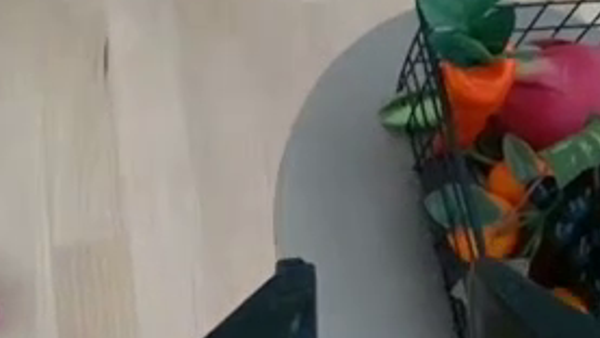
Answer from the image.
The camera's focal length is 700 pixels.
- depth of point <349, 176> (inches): 20
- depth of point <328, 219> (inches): 19
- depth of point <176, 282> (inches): 18
